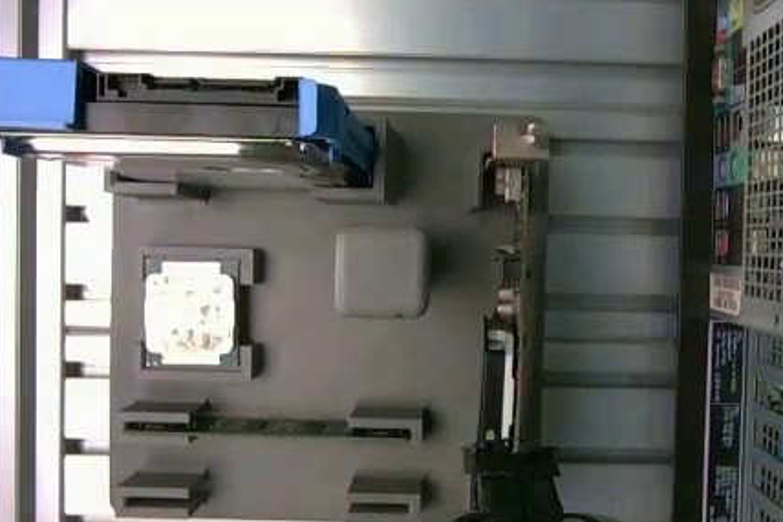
gripper aperture needed for the grey block?
The grey block: about 1.1 inches.

Looking at this photo, is the blue carrier or the memory stick farther from where the picture was taken?
The memory stick lies farther out.

which one closer to camera, the grey block or the processor chip?
The grey block is nearer the lens.

